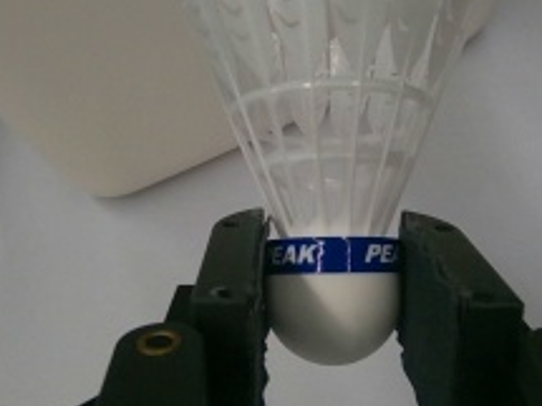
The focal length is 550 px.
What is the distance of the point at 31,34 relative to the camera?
18.1cm

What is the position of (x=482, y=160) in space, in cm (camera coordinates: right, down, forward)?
(9.8, -2.0, 25.4)

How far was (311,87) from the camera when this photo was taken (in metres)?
0.076

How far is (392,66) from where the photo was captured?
0.076 meters

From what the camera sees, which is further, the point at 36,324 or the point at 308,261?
the point at 36,324

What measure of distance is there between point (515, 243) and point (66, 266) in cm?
20.7

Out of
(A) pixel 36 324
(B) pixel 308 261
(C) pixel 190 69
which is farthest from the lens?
(A) pixel 36 324

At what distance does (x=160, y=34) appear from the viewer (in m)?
0.202

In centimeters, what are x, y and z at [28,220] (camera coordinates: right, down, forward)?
(-12.6, 0.9, 28.6)

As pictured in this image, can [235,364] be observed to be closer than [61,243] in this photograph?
Yes

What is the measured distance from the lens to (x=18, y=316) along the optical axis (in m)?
0.257

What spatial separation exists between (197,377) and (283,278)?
0.027m

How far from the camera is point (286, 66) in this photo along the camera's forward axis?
0.076m

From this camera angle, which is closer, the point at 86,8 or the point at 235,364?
the point at 235,364

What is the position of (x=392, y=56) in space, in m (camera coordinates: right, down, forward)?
(0.017, -0.020, 0.076)

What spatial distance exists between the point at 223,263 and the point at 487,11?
252 millimetres

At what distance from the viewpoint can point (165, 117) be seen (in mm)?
235

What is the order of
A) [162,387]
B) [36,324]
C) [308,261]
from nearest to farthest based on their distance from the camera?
[162,387]
[308,261]
[36,324]

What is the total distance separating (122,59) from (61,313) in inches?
4.86

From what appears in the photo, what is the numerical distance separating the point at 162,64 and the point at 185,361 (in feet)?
0.549

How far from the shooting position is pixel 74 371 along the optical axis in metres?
0.237

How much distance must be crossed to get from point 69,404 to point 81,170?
4.01 inches

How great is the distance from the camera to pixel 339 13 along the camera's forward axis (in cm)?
7.3
